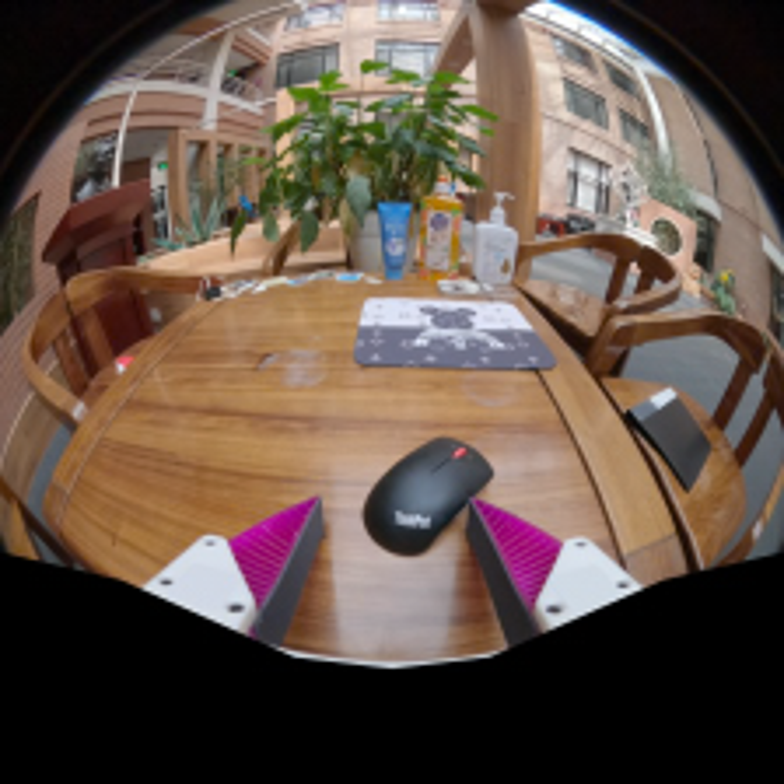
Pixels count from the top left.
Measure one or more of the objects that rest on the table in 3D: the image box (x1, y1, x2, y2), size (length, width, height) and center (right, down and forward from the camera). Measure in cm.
1. black computer mouse: [364, 438, 494, 556], [9.0, 5.1, 2.8], [2.3, 7.0, 19.6] cm

